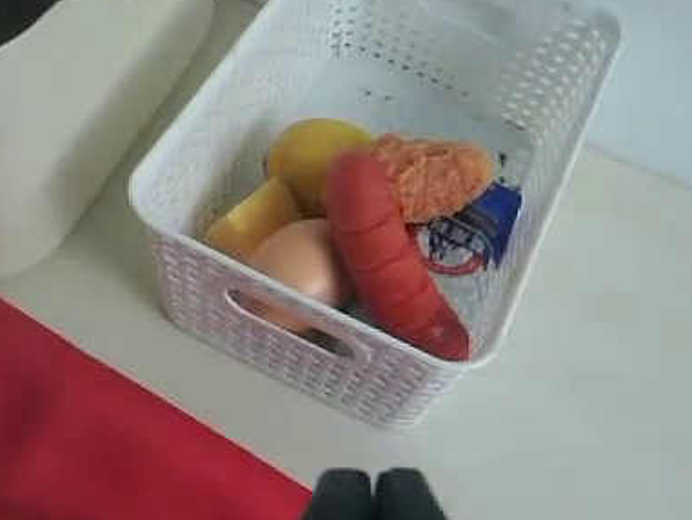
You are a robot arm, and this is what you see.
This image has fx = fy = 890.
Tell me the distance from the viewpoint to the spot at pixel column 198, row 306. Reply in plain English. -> The estimated depth of the spot at pixel column 198, row 306 from the camera is 36.6 centimeters.
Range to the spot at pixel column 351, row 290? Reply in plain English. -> From the viewpoint of this photo, the spot at pixel column 351, row 290 is 35.7 centimeters away.
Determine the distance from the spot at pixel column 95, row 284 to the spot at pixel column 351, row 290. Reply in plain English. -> In the real scene, the spot at pixel column 95, row 284 and the spot at pixel column 351, row 290 are separated by 12.2 centimeters, point to point.
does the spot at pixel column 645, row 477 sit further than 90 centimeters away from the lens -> No
